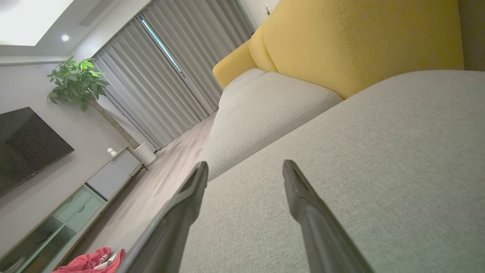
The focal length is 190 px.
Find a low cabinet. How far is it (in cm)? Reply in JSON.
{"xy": [94, 186], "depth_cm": 208.8}
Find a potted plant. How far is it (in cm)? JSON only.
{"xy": [75, 79], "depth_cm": 260.2}
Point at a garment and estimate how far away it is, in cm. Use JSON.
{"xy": [91, 259], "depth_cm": 44.2}
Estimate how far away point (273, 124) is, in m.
0.605
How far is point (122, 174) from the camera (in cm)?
250.4
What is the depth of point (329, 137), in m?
0.324
